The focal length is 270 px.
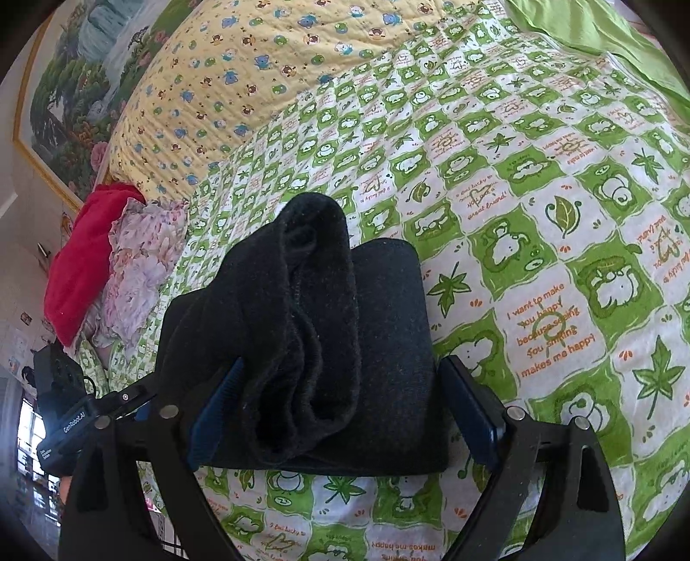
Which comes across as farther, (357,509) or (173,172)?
(173,172)

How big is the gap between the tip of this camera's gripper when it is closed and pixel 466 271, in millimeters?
78

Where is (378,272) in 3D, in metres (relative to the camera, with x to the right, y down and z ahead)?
(0.018, -0.006, 0.132)

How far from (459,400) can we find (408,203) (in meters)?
0.159

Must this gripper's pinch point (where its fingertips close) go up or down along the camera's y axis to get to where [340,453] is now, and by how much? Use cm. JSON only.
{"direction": "down", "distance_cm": 3.7}

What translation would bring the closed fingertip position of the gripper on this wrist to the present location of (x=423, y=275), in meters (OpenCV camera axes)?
(0.047, -0.042, 0.025)

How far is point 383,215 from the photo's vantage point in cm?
21.7

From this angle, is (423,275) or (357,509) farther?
(423,275)

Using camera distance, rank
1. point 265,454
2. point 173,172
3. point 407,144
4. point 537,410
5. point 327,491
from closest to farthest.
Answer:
point 537,410, point 265,454, point 327,491, point 407,144, point 173,172

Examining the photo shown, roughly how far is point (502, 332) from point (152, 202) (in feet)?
2.770

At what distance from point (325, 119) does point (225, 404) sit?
1.442ft

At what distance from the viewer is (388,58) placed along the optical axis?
1.142 ft

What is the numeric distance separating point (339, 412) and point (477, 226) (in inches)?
4.86

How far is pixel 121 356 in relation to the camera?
50.6cm

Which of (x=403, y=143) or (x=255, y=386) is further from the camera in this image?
(x=403, y=143)

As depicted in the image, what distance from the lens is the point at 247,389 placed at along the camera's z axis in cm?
9.7

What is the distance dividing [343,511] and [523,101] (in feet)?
1.136

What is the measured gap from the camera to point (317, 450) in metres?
0.102

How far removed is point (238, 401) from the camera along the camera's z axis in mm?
95

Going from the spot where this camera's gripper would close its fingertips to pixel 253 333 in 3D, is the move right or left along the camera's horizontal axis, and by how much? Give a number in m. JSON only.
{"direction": "left", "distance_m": 0.038}

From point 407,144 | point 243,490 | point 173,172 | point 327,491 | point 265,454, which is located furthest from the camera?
point 173,172

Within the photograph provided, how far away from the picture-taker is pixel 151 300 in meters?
0.518

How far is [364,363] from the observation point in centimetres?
10.9

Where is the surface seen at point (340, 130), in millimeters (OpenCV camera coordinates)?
(-4, -232, 354)

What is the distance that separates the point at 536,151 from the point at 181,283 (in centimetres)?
55.5

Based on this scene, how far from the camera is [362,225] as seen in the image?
0.226 m

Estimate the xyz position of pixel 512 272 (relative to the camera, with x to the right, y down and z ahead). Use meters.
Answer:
(0.083, -0.006, 0.110)
